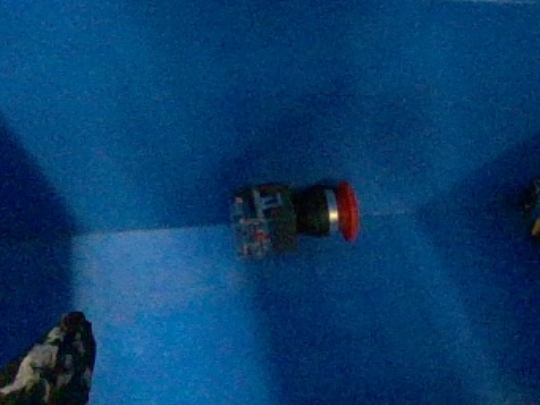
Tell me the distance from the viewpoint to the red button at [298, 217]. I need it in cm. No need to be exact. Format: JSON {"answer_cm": 39}
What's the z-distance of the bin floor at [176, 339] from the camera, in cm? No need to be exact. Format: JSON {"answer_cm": 35}
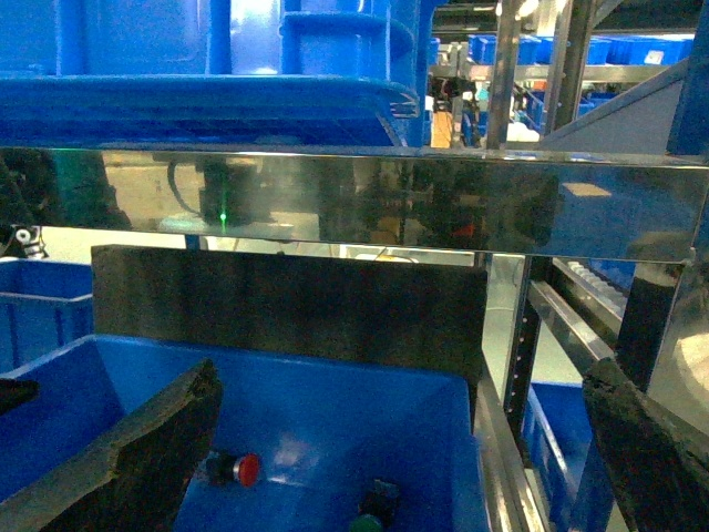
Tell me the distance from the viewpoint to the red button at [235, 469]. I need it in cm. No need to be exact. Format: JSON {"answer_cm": 52}
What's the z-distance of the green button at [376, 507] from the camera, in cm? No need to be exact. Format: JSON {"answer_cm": 48}
